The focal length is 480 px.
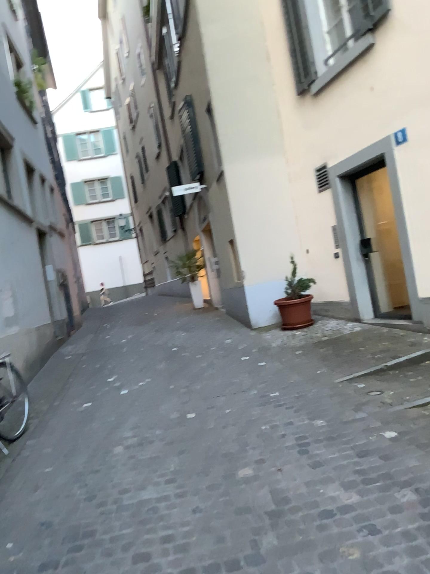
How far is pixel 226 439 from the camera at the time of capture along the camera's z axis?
3469mm

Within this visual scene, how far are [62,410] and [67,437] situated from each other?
77 cm

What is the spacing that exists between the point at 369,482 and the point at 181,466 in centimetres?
119

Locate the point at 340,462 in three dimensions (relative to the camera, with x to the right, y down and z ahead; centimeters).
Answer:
(77, 110, 289)

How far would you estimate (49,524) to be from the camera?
2.64 metres

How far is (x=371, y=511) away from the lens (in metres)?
2.35

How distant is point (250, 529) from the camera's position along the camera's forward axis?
2357 millimetres

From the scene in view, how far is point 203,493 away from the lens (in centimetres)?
276

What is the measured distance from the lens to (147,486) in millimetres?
2924

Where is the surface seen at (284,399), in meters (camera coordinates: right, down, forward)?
(0.61, 1.03, 4.15)

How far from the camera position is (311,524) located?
2.31 m

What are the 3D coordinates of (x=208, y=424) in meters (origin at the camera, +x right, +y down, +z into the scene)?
(-0.05, 1.15, 3.83)

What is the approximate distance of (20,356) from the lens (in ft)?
16.4

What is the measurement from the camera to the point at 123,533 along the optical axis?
2.46 metres
